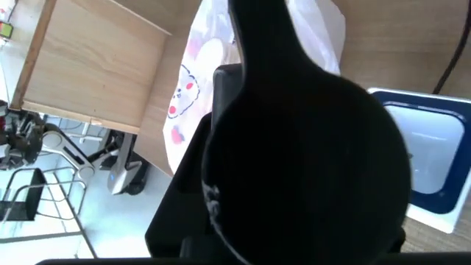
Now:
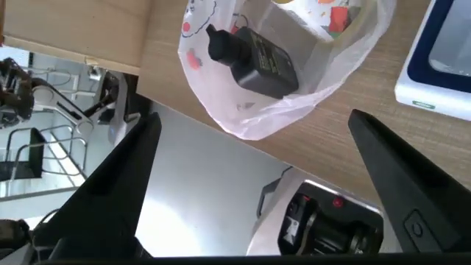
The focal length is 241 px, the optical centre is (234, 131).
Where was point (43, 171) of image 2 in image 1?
[38, 213]
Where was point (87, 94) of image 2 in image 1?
[94, 139]
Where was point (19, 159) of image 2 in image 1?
[16, 199]
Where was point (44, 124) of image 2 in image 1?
[48, 165]
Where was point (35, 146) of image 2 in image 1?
[35, 187]
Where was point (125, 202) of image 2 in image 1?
on the gripper
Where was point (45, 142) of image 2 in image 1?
[46, 183]
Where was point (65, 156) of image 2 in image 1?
[63, 198]
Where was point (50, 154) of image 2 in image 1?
[48, 195]
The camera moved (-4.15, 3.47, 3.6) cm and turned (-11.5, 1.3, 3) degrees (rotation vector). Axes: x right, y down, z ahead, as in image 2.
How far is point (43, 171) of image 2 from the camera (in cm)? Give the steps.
Same point in image 1: (38, 213)
Lens distortion: small
Without the rotation = (38, 213) rotated by (11.5, -1.3, -3) degrees = (42, 173)
Shift in y = 173 - 171 = 2 px, too small to triangulate
Depth ≈ 252.5 cm
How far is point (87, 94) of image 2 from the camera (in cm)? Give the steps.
Same point in image 1: (94, 139)
Lens distortion: small
Without the rotation = (94, 139) rotated by (11.5, -1.3, -3) degrees = (84, 98)
Shift in y = 98 - 94 = 4 px, too small to triangulate
Depth ≈ 236.4 cm
